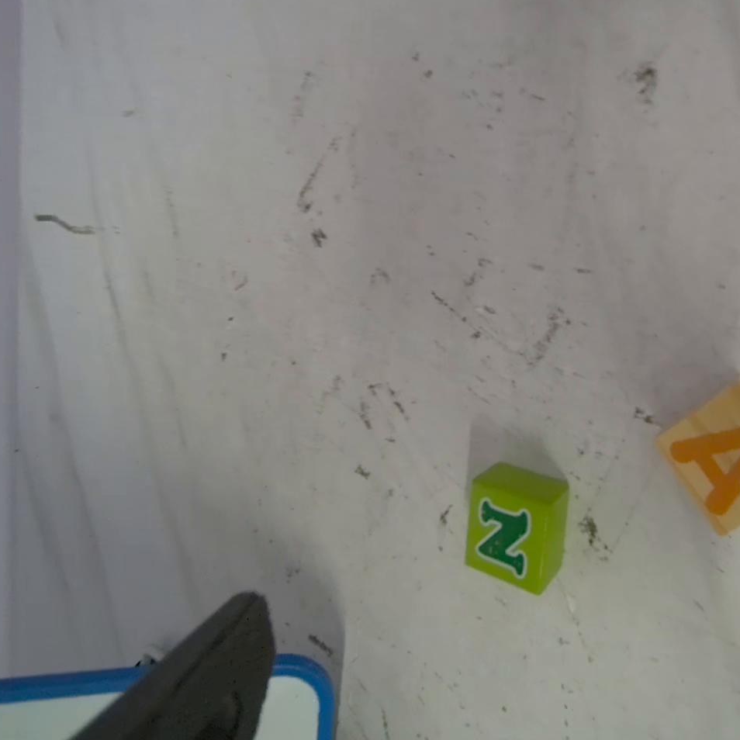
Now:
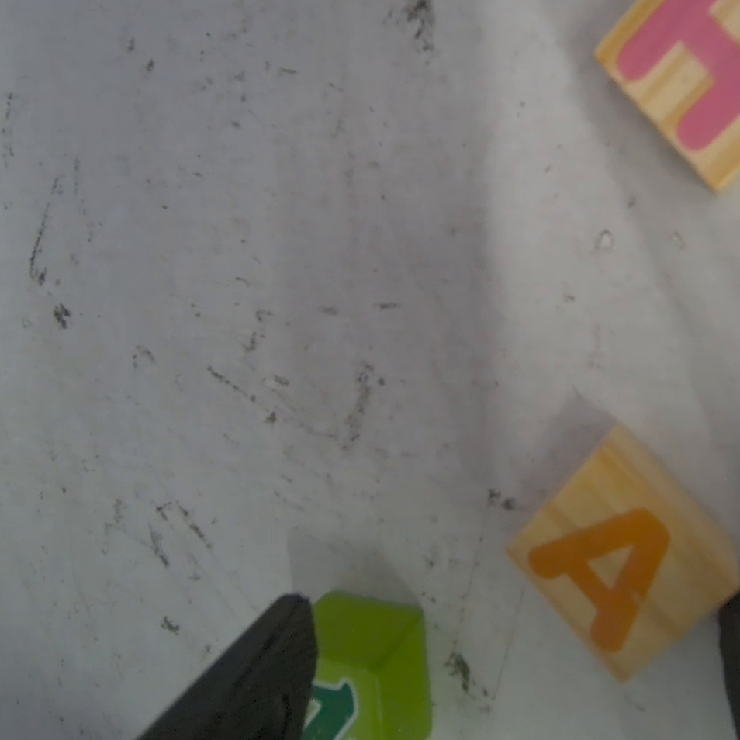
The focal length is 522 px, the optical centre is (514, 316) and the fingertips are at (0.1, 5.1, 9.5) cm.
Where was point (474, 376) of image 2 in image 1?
[639, 329]
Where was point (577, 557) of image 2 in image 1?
[705, 451]
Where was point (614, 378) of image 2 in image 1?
out of view
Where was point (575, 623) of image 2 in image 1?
[695, 493]
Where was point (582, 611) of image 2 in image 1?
[702, 486]
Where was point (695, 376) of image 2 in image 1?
out of view
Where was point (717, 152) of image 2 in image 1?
out of view
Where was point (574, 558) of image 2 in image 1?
[703, 451]
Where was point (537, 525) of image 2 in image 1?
[681, 427]
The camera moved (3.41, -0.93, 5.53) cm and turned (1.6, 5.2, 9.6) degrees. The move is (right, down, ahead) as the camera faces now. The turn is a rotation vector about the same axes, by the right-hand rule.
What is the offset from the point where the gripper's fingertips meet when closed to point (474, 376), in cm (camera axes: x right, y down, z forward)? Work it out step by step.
Match in image 1: (639, 329)
Lens distortion: small
Without the rotation = (639, 329) rotated by (-1.6, -5.2, -9.6) degrees = (592, 326)
Shift in x = 592 − 474 = 118 px
Pixels from centre = 592 − 514 = 78 px
Depth = (focal length × move right − pixels from centre × move ahead) / shift = (522 × 3.41 − 78 × 5.53) / 118 = (1780.02 − 431.34) / 118 = 1348.68 / 118 = 11.4 cm
Right of the camera = (x − centre x) × depth / focal length = (474 − 514) × 11.4 / 522 = -0.9 cm
Down from the camera = (y − centre y) × depth / focal length = (376 − 316) × 11.4 / 522 = 1.3 cm
Offset = (right, down, depth) − fingertips = (-0.9, 1.3, 11.4) − (0.1, 5.1, 9.5) = (-1.0, -3.8, 1.9) cm
Between the fingers? no
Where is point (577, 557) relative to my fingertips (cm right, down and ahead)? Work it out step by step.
Match in image 1: (705, 451)
Lens distortion: small
Without the rotation = (705, 451) rotated by (-1.6, -5.2, -9.6) degrees = (674, 433)
Shift in y = 433 − 557 = -124 px
Pixels from centre = 433 − 316 = 117 px
Depth = (focal length × move down − pixels from centre × move ahead) / shift = (522 × (-0.93) − 117 × 5.53) / (-124) = (-485.46 − 647.01) / (-124) = -1132.47 / (-124) = 9.1 cm
Right of the camera ≈ 1.1 cm
Down from the camera ≈ 3.9 cm
Offset = (right, down, depth) − fingertips = (1.1, 3.9, 9.1) − (0.1, 5.1, 9.5) = (1.0, -1.2, -0.4) cm
Between the fingers? maybe
